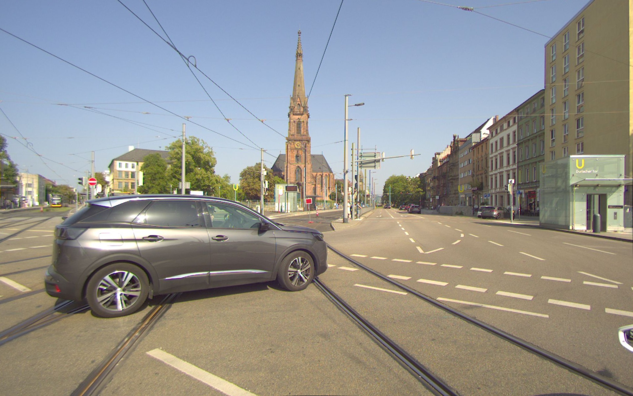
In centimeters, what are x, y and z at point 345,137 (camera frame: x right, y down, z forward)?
(194, -450, 2399)

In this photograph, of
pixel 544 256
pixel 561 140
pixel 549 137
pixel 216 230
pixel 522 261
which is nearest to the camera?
pixel 216 230

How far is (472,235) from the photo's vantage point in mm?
12121

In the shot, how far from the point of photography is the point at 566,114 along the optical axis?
39.9 metres

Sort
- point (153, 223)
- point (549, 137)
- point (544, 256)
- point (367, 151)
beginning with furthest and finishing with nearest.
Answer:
point (549, 137) > point (367, 151) > point (544, 256) > point (153, 223)

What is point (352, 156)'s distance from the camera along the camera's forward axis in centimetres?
3069

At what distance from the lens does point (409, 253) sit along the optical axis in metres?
8.25

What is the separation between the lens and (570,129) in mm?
38718

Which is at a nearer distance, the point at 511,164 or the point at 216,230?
the point at 216,230

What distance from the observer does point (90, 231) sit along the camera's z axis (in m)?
4.06

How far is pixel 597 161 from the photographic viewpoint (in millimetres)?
18884

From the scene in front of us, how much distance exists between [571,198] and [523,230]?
783cm

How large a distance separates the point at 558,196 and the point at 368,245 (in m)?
17.0

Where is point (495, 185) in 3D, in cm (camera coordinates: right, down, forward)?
(3376, -262, 6209)

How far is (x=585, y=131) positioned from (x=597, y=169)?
71.4 ft

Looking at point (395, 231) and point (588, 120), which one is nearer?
point (395, 231)

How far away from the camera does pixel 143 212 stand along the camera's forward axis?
14.3 ft

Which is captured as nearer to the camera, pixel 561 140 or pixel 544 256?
pixel 544 256

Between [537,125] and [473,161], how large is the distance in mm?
31815

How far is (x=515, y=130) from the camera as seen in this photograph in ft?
177

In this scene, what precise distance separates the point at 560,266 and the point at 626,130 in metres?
33.7

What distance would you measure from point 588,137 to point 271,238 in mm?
42606

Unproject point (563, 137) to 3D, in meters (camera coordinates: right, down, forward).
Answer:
(30.33, -7.53, 40.20)
